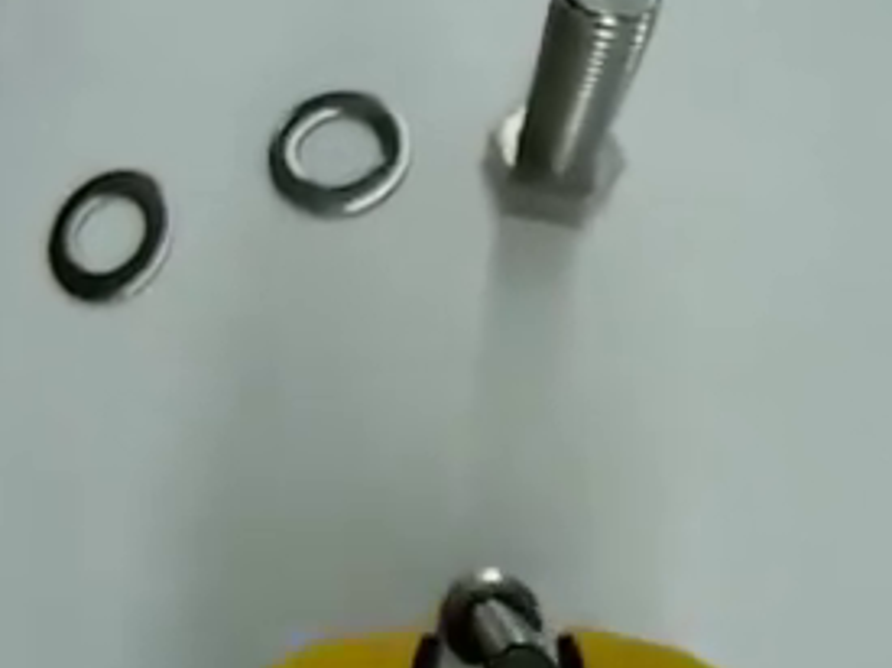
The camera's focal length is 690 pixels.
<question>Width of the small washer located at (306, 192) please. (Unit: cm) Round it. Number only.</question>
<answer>3</answer>
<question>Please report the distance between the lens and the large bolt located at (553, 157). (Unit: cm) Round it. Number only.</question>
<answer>15</answer>
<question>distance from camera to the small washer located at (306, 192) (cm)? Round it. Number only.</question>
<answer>16</answer>
